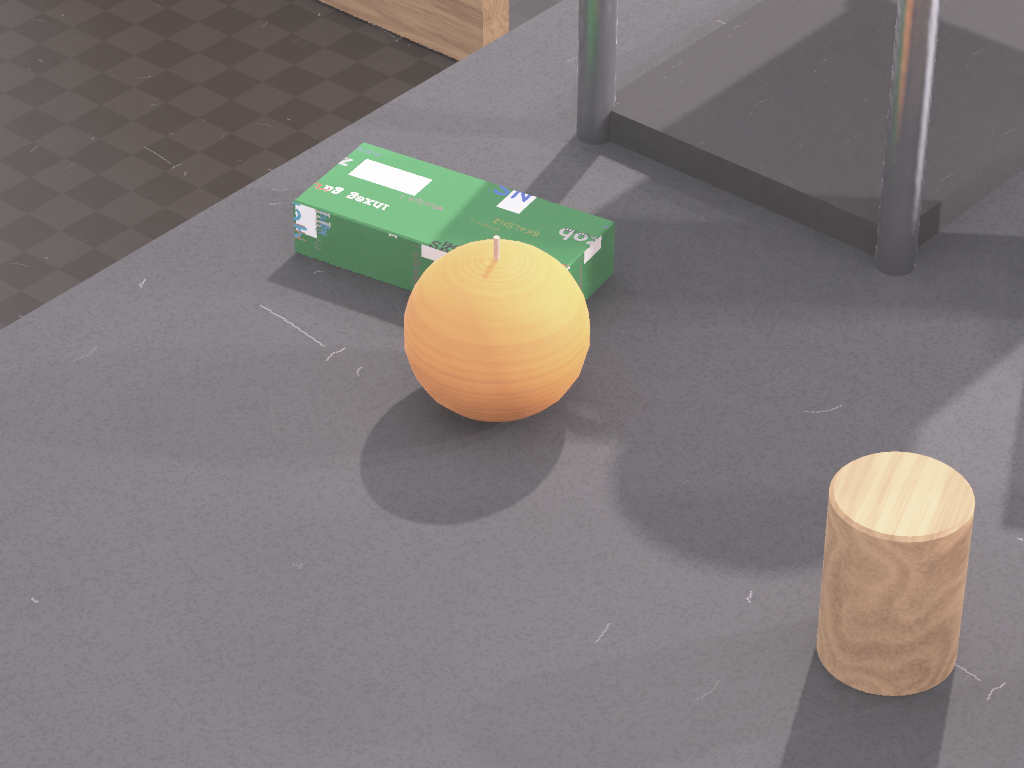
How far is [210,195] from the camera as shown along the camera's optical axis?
2773mm

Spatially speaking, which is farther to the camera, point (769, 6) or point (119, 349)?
point (769, 6)

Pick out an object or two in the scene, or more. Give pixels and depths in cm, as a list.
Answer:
- cylinder (894, 572): 104.4 cm

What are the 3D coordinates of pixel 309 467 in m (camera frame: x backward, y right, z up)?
(-1.187, -0.080, -0.033)

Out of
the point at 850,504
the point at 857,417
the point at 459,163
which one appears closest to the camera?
the point at 850,504

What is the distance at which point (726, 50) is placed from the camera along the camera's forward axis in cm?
142.1

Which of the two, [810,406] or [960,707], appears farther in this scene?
[810,406]

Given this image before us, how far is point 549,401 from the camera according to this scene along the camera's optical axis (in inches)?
46.90

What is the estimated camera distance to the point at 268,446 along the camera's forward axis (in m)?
1.198

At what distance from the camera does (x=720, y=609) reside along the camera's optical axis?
1.118 metres

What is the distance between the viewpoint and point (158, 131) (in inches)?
112.74

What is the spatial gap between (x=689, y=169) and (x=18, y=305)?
136.7 cm

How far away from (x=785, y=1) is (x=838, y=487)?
1.507 ft

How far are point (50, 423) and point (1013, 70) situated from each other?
0.491 meters

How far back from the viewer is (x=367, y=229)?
1.280m

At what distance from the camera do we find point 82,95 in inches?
114.86

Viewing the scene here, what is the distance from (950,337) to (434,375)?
0.228 metres

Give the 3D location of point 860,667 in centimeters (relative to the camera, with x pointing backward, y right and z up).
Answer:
(-107.4, 12.4, -10.1)
